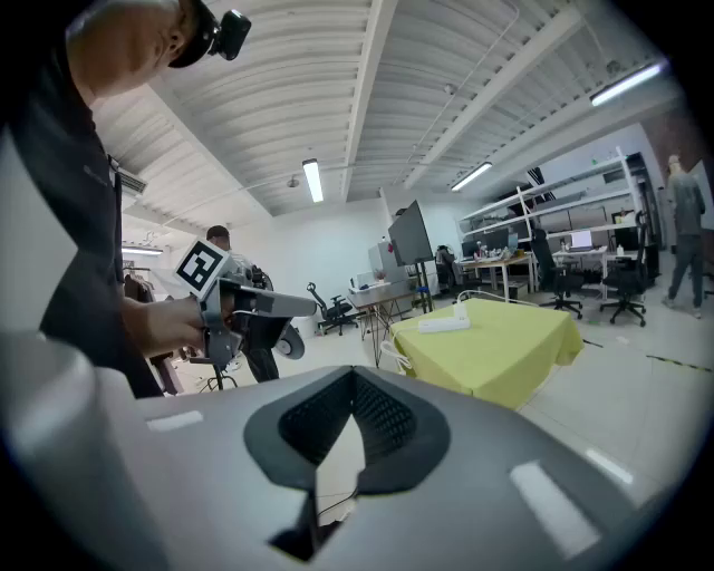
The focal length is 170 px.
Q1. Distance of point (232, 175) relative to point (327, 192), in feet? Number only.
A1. 6.5

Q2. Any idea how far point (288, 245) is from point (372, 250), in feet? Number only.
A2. 5.9

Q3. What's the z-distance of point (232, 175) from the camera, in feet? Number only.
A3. 5.5

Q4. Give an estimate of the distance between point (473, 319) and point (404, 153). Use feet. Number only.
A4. 9.8

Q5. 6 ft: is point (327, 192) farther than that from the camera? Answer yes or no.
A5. yes

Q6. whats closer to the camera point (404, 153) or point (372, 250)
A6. point (404, 153)

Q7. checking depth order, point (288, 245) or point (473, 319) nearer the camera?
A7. point (473, 319)

